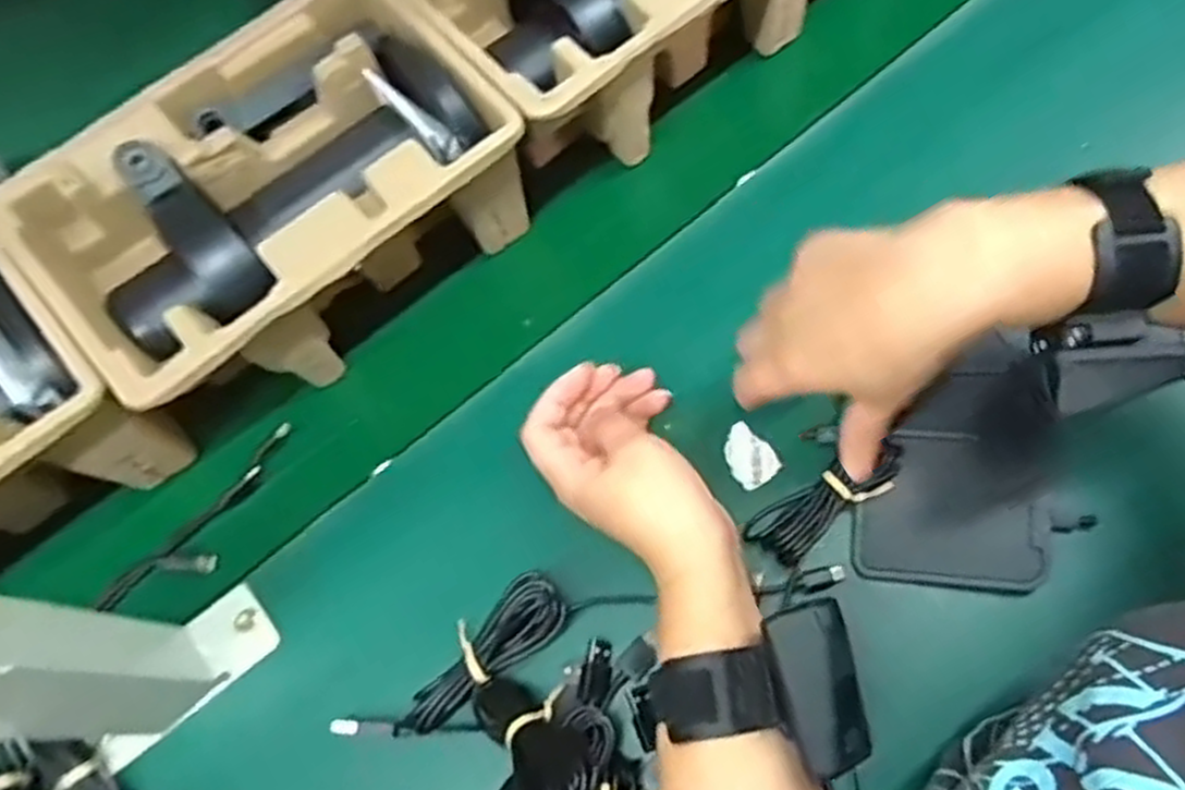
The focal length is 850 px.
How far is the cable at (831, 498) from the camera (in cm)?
44.8
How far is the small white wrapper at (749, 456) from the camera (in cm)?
46.8
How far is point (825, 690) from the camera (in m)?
0.354
